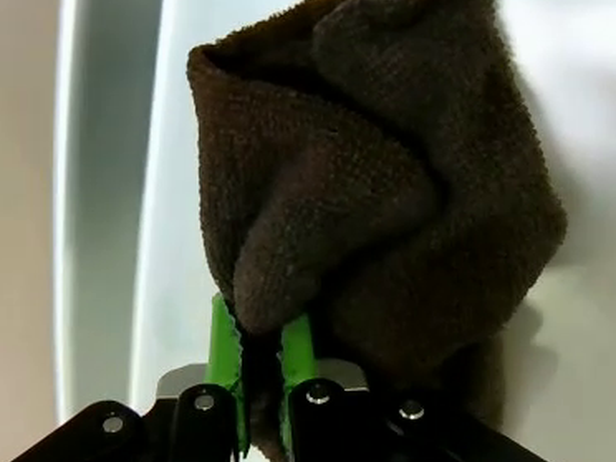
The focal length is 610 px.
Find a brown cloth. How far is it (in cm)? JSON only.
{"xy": [380, 199], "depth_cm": 11.9}
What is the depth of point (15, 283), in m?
0.232
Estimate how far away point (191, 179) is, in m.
0.179
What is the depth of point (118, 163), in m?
0.178
